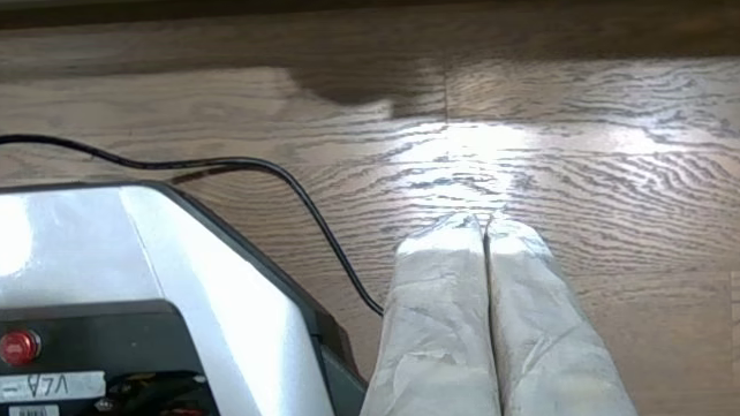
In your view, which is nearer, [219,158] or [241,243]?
[241,243]

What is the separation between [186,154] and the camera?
0.85 metres

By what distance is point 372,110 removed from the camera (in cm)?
83.2

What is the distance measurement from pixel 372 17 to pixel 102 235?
40.0 centimetres

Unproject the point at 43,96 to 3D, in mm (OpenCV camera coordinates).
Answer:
(-365, -123, 869)

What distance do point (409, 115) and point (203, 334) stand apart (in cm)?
36.5

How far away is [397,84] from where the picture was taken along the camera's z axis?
0.83 m

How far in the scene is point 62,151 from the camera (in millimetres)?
865

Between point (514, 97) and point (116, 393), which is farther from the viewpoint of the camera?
point (514, 97)

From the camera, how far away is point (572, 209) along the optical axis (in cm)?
80.6

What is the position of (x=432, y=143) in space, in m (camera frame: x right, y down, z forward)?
(0.070, -0.070, 0.824)

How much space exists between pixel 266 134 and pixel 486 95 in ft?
0.81

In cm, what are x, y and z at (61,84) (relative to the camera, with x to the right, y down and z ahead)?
(-34.4, -13.6, 86.7)

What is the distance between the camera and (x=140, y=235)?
0.58 m

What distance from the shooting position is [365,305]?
81.7cm

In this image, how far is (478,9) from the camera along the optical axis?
827mm

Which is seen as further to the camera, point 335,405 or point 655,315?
point 655,315

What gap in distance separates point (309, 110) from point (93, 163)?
250 millimetres

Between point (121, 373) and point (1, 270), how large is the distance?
123mm

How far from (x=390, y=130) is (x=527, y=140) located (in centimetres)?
15.1

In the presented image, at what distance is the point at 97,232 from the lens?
586mm
